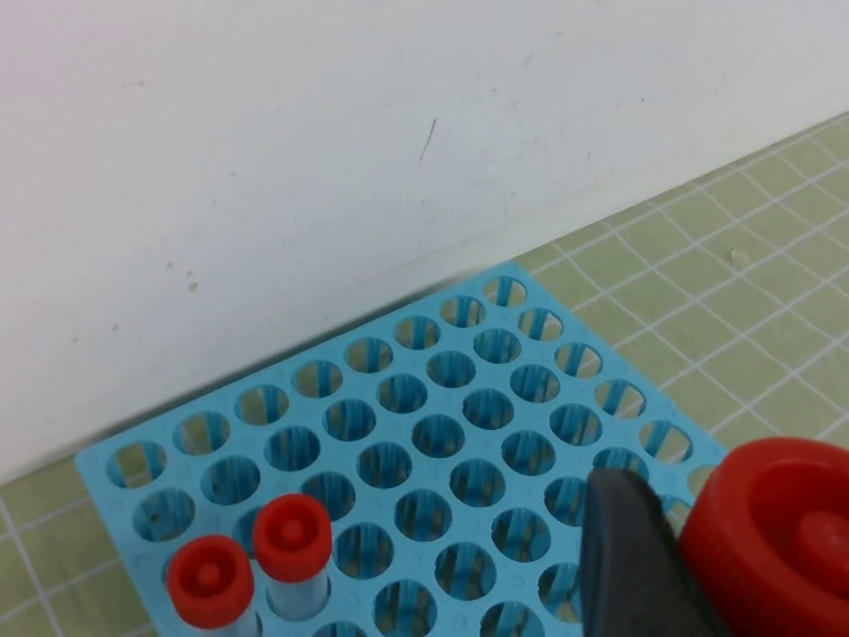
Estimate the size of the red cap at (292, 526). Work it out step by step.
True size ≈ 3.2 cm
Edges: (292, 495), (292, 581)
Size in the image = 581 − 495 = 86 px
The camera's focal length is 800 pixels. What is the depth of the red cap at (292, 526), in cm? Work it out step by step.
Distance = focal length × true size ÷ size in the image = 800 × 3.2 ÷ 86 = 29.8 cm
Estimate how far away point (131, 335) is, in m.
0.421
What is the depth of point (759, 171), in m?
0.717
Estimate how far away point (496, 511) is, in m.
0.383
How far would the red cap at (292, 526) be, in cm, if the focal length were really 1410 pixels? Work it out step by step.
Distance = focal length × true size ÷ size in the image = 1410 × 3.2 ÷ 86 = 52.5 cm
